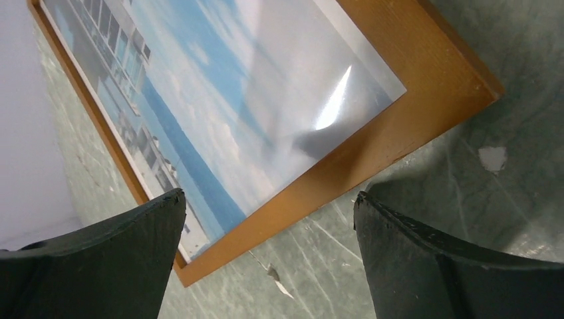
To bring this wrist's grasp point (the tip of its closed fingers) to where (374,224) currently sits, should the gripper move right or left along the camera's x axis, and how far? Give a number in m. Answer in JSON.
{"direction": "right", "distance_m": 0.044}

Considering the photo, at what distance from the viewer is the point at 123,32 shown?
25.2cm

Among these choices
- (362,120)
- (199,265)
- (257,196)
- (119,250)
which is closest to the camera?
(119,250)

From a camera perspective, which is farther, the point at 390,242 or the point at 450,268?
the point at 390,242

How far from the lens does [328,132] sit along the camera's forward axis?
14.6 cm

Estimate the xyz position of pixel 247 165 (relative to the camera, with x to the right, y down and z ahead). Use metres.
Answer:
(-0.023, 0.003, 0.193)

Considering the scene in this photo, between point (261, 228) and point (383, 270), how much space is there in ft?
0.352

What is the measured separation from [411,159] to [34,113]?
2.324ft

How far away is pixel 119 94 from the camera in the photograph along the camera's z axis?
0.975 feet

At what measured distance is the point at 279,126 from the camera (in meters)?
0.163

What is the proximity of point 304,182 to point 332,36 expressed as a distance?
7.6 centimetres

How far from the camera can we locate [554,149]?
97mm

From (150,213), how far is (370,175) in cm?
9.4

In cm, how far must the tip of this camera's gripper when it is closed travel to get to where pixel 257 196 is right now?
4.9

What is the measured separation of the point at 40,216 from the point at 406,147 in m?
0.902

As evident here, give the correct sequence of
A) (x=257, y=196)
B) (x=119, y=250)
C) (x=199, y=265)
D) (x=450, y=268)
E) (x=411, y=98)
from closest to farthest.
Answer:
(x=450, y=268)
(x=119, y=250)
(x=411, y=98)
(x=257, y=196)
(x=199, y=265)

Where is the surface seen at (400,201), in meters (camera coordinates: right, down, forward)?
(0.058, 0.020, 0.140)

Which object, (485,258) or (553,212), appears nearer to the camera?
(485,258)

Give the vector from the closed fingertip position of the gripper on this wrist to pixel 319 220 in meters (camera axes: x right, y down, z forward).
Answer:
(0.030, 0.019, 0.030)

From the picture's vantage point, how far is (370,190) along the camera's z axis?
14.9 centimetres

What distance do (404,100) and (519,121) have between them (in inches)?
1.55

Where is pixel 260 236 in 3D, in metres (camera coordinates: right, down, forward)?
(-0.015, 0.053, 0.202)

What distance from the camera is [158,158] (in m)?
0.282

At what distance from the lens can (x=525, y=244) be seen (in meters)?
0.111

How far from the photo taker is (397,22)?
4.04 inches

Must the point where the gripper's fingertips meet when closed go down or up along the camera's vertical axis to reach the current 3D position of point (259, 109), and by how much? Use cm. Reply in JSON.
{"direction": "up", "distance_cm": 4.8}

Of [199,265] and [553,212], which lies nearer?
[553,212]
